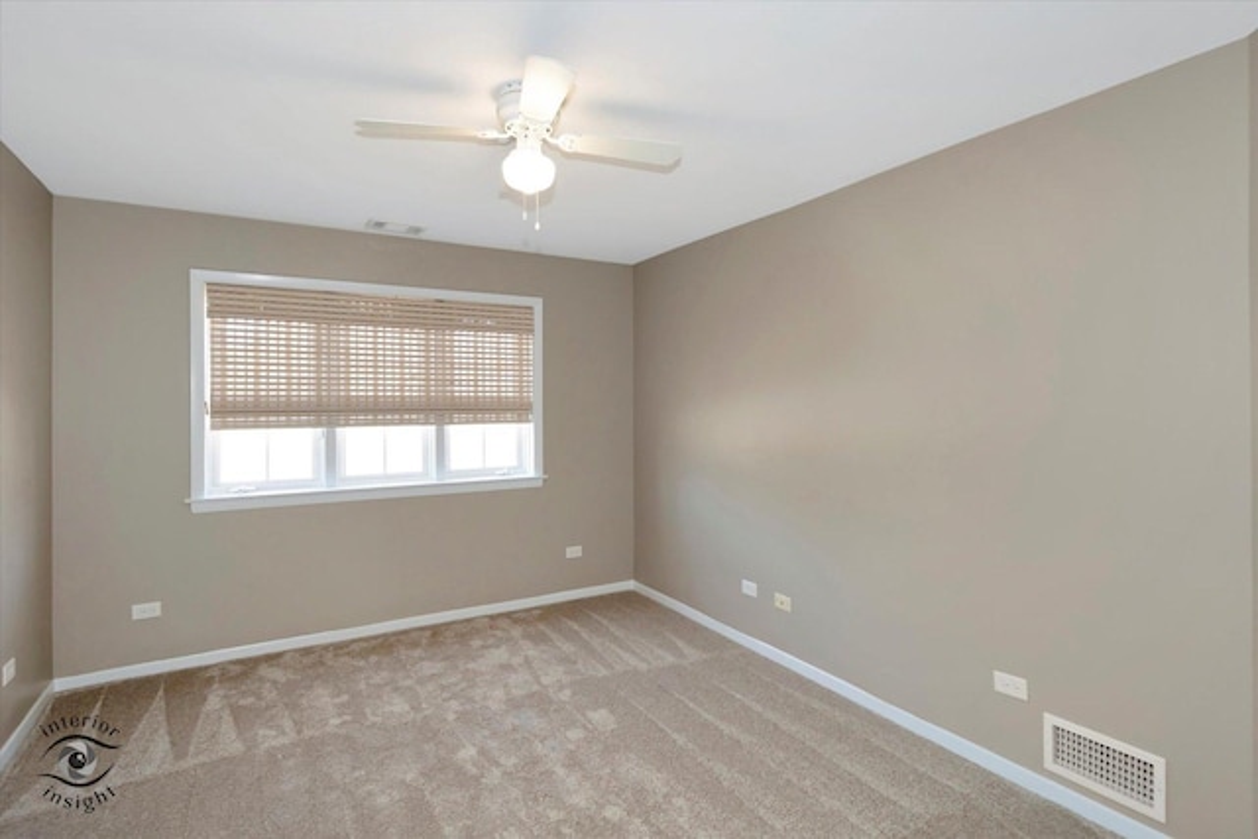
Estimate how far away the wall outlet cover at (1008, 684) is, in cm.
260.9
